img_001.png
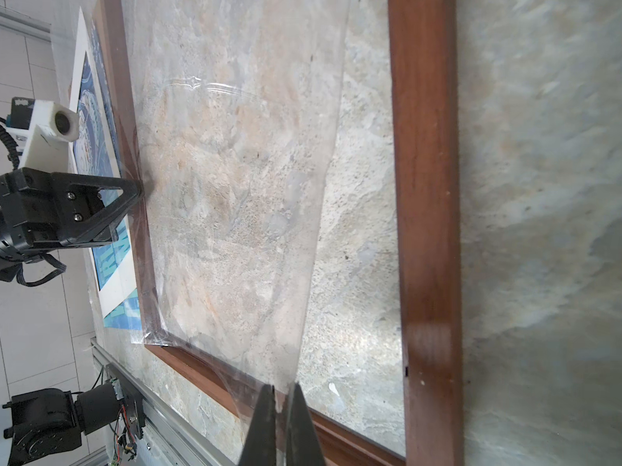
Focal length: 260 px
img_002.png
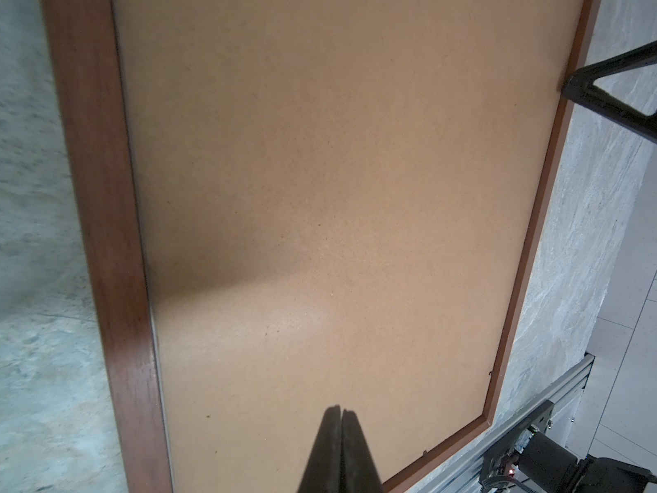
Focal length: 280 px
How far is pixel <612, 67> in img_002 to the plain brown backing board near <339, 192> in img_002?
Close to 10 inches.

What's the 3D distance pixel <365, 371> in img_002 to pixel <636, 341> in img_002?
Estimated: 26 inches.

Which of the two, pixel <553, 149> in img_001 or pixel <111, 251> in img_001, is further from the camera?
Pixel <111, 251> in img_001 is deeper.

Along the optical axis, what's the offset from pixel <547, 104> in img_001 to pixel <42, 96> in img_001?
21 inches farther.

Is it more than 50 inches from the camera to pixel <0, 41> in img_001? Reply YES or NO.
NO

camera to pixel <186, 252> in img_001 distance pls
About 9 inches.

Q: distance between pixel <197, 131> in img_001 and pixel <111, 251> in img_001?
Roughly 13 inches.

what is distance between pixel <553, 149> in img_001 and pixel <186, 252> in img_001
It comes to 10 inches.

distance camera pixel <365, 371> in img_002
Maybe 7 inches.

